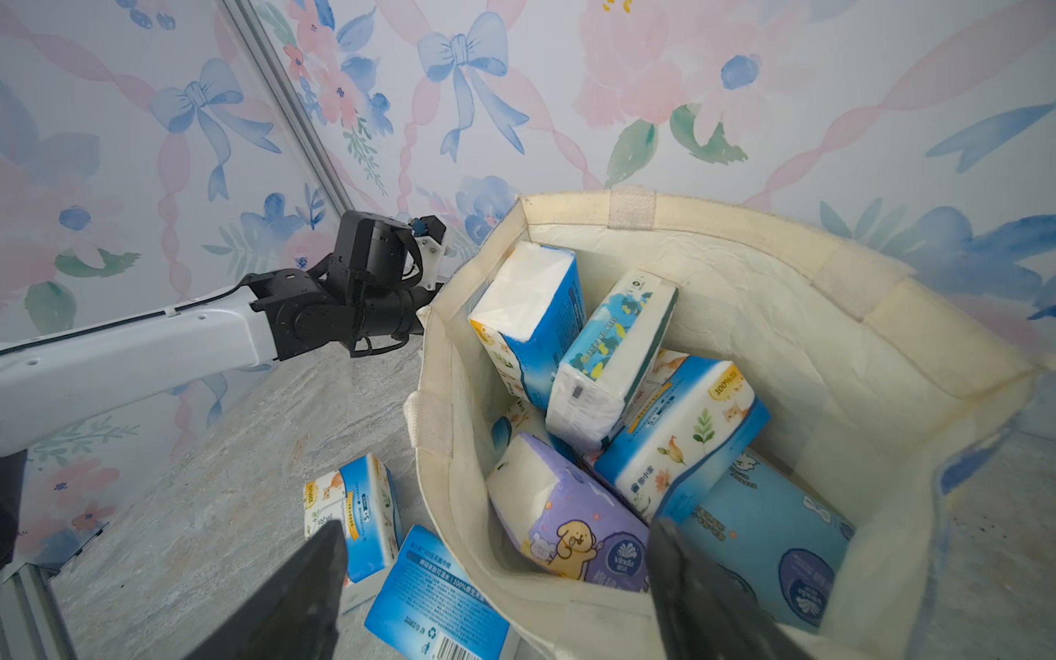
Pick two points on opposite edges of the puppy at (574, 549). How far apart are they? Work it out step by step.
Physical size ~ 2.6 cm
Edge pixels: (557, 544), (596, 555)
Size in pixels = sqrt((596 - 557)**2 + (555 - 544)**2) = 41 px
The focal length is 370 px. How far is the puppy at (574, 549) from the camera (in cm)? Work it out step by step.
Distance = focal length * physical size / size in pixels = 370 * 2.6 / 41 = 23.5 cm
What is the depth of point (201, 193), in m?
0.628
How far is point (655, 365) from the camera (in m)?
0.348
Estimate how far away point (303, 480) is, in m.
0.544
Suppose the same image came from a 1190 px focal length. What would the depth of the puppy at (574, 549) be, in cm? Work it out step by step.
Distance = focal length * physical size / size in pixels = 1190 * 2.6 / 41 = 75.5 cm
